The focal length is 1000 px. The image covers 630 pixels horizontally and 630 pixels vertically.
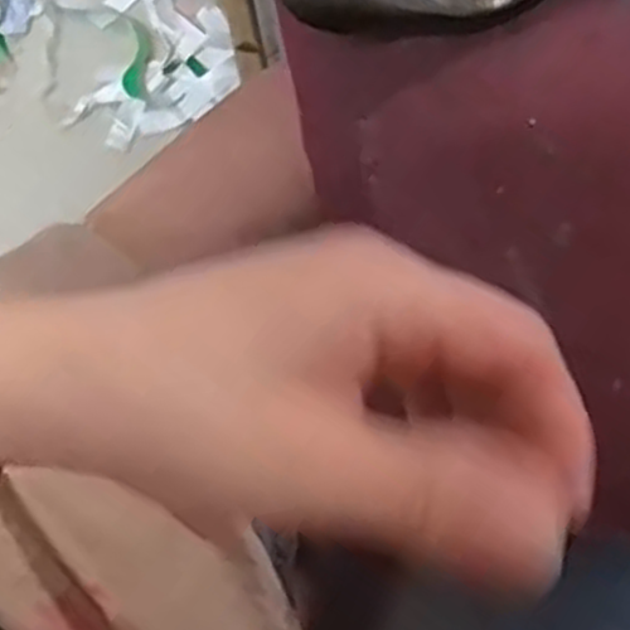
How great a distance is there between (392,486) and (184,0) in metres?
0.980

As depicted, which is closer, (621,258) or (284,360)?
(284,360)

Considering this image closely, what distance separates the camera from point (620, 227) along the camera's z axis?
36.1 centimetres

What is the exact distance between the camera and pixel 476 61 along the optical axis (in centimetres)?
37.2

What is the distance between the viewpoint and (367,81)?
0.371 m

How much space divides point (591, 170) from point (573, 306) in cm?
5.1

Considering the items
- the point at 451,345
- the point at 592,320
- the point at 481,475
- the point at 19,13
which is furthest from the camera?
the point at 19,13

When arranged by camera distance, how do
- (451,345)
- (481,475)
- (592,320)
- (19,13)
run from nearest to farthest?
1. (481,475)
2. (451,345)
3. (592,320)
4. (19,13)

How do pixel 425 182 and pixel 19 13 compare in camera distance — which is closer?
pixel 425 182

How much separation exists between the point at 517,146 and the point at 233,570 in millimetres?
213

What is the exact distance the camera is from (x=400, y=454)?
0.660 ft

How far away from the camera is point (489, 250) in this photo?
0.358 metres

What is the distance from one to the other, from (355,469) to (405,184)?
0.602ft

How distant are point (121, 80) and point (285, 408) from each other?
0.920 meters

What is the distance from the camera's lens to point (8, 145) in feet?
3.489

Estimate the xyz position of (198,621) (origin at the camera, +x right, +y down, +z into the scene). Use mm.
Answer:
(-49, 128, 434)

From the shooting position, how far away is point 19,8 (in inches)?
42.28

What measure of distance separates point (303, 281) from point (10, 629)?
0.232 m

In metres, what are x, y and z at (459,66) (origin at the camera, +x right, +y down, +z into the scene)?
(0.054, -0.094, 0.372)

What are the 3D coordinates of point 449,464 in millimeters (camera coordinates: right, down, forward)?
(26, 29, 198)

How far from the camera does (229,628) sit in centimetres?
43.7

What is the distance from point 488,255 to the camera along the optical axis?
35.7 cm

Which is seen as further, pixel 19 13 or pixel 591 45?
pixel 19 13
